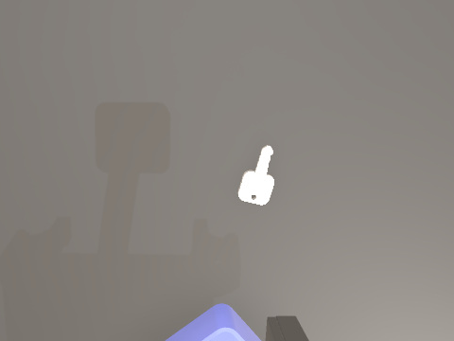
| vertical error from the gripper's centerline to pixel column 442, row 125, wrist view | Up by 14 mm |
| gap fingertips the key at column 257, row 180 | 237 mm |
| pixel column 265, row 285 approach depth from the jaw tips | 229 mm |
